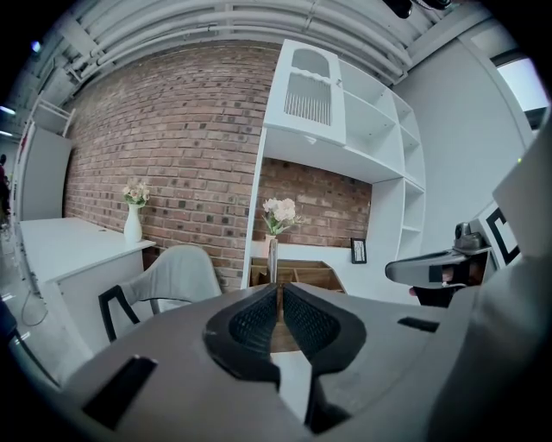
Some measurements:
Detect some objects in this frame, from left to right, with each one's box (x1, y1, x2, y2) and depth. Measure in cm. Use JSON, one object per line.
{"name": "grey chair", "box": [98, 245, 222, 342], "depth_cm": 51.6}
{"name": "wooden desk organizer", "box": [249, 258, 345, 294], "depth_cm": 27.6}
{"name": "white desk", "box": [251, 242, 419, 306], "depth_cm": 60.8}
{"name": "white shelf cabinet", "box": [344, 91, 404, 171], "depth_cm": 62.2}
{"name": "black picture frame", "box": [351, 238, 367, 264], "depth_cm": 71.1}

